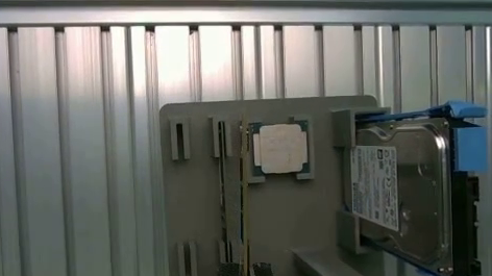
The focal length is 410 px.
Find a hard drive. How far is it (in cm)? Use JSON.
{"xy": [412, 200], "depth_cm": 27.7}
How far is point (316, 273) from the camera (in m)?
0.333
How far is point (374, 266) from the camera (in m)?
0.398
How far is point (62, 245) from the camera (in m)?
0.365
